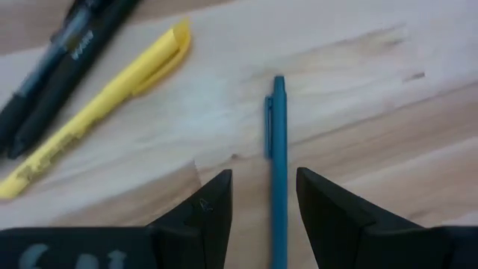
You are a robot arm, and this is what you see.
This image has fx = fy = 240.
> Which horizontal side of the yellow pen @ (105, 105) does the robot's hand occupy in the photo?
Right.
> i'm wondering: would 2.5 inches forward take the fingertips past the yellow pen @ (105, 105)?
Yes.
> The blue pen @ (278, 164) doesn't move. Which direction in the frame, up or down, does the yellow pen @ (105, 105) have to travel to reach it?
Down.
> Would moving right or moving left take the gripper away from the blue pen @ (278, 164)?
Left.
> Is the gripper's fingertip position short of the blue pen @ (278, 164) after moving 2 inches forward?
No.
